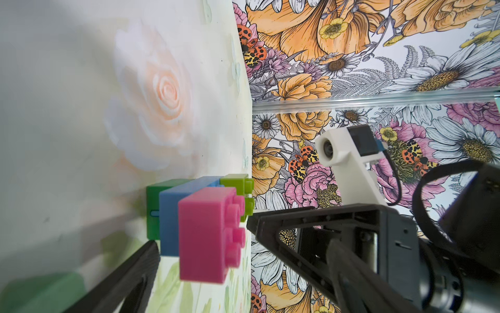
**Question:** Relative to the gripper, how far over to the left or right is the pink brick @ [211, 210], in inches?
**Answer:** left 0.6 inches

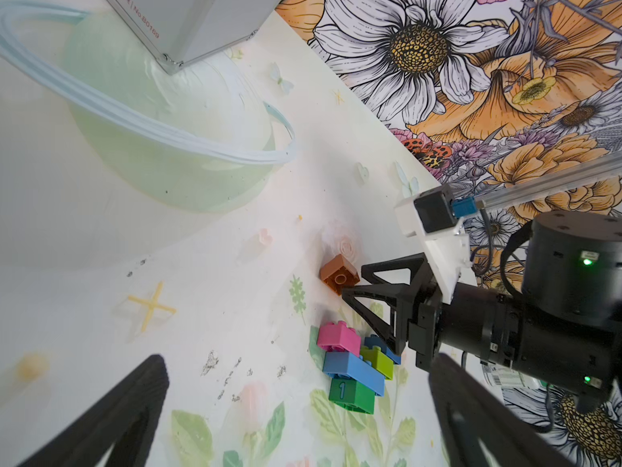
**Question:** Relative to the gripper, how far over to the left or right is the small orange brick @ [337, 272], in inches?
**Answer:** right 1.7 inches

